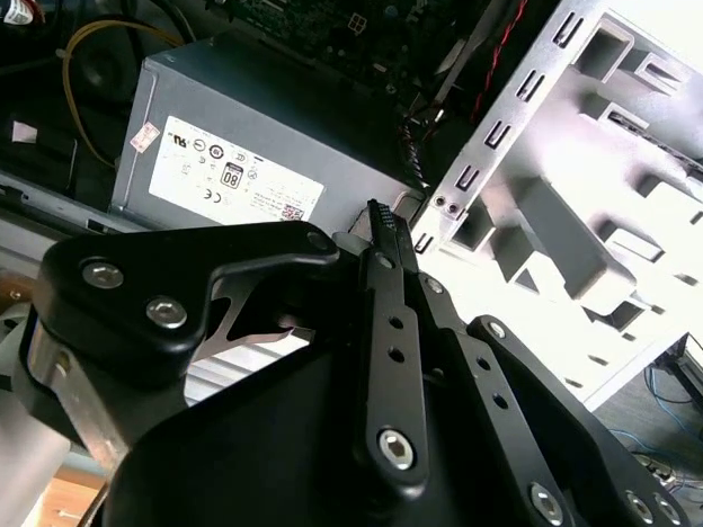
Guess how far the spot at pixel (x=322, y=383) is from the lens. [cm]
8.2
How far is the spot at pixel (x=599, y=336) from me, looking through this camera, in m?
0.461
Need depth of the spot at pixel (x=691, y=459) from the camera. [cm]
183.4
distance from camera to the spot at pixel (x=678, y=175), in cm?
36.0
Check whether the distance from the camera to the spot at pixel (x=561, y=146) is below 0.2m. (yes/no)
No.
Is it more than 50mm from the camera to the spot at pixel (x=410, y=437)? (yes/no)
Yes.
